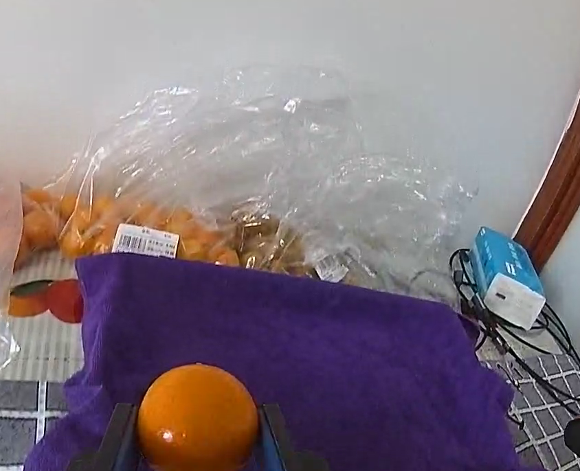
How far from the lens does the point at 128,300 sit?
29.1 centimetres

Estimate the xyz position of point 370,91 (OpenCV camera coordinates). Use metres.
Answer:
(0.097, -0.166, 0.463)

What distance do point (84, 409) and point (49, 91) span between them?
311mm

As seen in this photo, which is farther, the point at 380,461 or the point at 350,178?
the point at 350,178

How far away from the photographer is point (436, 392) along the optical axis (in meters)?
0.354

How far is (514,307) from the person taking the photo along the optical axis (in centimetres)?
50.5

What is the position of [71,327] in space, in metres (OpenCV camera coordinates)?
(-0.168, 0.068, 0.290)

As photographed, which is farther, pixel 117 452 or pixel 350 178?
pixel 350 178

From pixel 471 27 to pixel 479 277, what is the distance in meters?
0.334

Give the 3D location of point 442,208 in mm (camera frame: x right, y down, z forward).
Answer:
(168, -34, 445)

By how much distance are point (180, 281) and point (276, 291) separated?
0.083 m

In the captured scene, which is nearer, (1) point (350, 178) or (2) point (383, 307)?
(2) point (383, 307)

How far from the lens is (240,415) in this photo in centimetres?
10.0

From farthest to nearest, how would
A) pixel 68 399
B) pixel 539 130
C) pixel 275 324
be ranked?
pixel 539 130
pixel 275 324
pixel 68 399

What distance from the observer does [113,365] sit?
24.1cm

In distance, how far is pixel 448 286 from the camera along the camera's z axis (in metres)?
0.511

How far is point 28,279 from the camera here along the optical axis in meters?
0.315

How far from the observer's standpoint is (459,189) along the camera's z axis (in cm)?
43.7

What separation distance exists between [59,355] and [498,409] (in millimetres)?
366

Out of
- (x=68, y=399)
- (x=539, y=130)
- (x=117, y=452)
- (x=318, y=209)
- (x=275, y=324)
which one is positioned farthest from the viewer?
(x=539, y=130)

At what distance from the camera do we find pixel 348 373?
1.115 ft

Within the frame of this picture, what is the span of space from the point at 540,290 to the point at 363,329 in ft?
0.969

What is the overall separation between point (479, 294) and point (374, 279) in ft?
0.688
